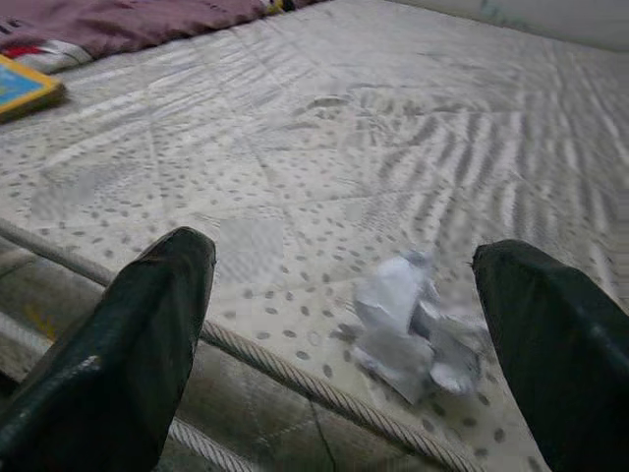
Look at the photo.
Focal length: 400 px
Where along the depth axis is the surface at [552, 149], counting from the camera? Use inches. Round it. 21 in
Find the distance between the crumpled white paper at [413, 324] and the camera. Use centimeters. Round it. 22 cm
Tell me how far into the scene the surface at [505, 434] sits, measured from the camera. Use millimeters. 222 mm
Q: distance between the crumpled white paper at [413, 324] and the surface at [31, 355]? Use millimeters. 277 mm
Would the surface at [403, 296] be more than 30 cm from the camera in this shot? no
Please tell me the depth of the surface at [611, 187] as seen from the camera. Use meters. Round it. 0.48 m
